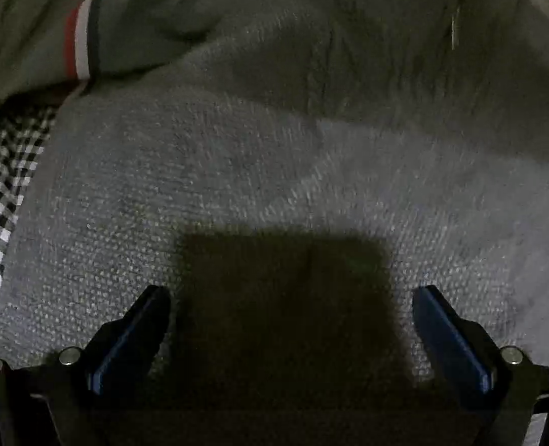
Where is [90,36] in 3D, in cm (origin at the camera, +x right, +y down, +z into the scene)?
(-11.8, -11.4, 14.2)

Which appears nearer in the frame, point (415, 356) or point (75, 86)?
point (415, 356)

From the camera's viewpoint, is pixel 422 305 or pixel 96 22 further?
pixel 96 22

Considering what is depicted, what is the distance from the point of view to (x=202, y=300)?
0.350 feet

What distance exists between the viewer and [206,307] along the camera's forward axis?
0.106 metres

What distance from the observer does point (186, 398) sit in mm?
92

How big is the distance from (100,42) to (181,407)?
7.84 inches

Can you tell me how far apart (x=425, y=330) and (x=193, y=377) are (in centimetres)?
8.2

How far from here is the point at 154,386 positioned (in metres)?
0.094

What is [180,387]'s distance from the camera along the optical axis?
0.306 ft

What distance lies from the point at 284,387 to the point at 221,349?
25 mm

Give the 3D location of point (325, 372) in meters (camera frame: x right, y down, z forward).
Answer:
(0.016, 0.051, 0.096)

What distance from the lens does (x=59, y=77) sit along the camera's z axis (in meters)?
0.152

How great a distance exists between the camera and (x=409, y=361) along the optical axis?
0.096 meters

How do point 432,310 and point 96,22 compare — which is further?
point 96,22

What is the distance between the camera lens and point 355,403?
0.295ft

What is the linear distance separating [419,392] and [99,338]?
107mm
